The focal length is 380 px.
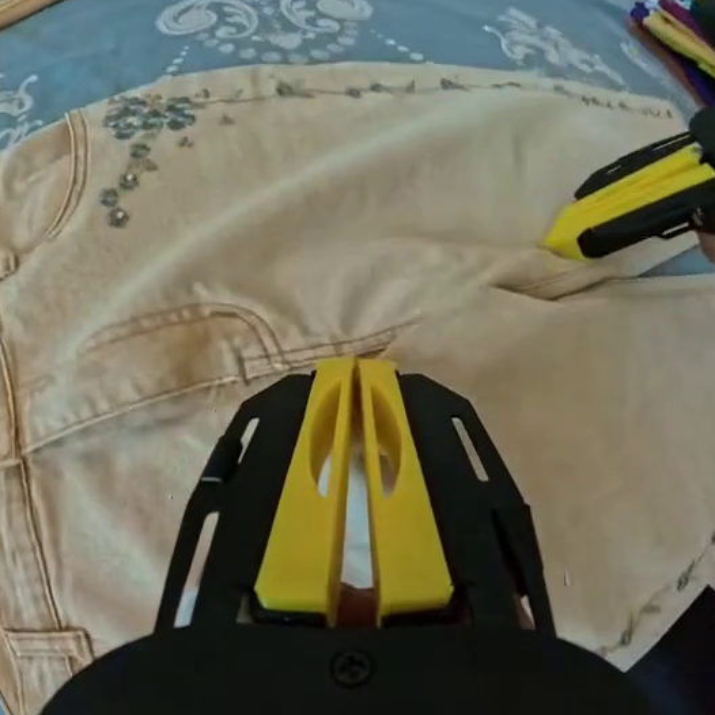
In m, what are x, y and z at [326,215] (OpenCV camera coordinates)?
(-0.018, -0.083, 0.216)

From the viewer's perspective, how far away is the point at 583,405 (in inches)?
8.62

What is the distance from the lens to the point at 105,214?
0.605 ft

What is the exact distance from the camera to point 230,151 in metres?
0.217

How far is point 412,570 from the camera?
2.51 inches

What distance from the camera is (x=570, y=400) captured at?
0.714ft

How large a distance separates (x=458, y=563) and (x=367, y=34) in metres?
0.461

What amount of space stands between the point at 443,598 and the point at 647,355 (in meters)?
0.284

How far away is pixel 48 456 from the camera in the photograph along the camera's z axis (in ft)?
0.497

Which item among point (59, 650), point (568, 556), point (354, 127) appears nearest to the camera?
point (59, 650)

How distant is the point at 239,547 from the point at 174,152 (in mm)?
233

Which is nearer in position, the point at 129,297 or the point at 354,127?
the point at 129,297

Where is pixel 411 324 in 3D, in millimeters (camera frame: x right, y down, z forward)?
(29, -18, 206)

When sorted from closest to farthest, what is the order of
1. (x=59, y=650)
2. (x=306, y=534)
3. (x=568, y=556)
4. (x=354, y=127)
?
(x=306, y=534)
(x=59, y=650)
(x=568, y=556)
(x=354, y=127)

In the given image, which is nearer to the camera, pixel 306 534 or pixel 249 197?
pixel 306 534

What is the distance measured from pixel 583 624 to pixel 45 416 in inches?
12.91

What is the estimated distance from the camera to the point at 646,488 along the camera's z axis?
21.0cm

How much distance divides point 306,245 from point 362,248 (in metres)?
0.031

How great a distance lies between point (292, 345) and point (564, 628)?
0.750 ft

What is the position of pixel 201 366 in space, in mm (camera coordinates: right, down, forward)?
(-77, 4, 180)

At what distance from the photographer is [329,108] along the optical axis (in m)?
0.249

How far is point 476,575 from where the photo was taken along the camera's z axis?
6.2 centimetres

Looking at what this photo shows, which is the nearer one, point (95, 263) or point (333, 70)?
point (95, 263)
